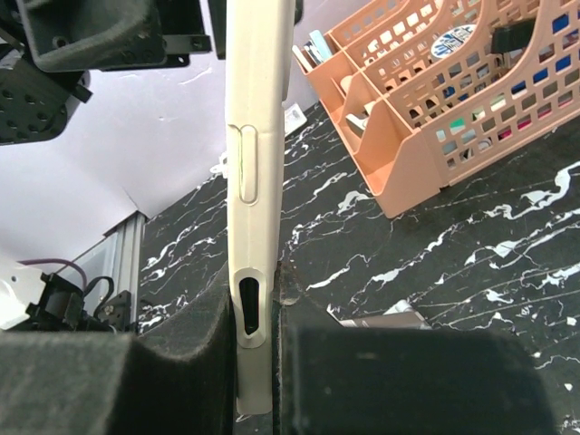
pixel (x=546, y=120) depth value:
15.7 in
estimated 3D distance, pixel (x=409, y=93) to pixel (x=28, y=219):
28.2 in
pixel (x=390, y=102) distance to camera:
17.1 in
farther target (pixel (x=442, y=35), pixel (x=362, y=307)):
pixel (x=442, y=35)
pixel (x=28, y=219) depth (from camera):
29.0 in
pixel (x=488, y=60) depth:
16.9 in
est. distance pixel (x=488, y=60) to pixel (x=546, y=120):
3.5 in
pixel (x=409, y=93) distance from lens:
17.2 in
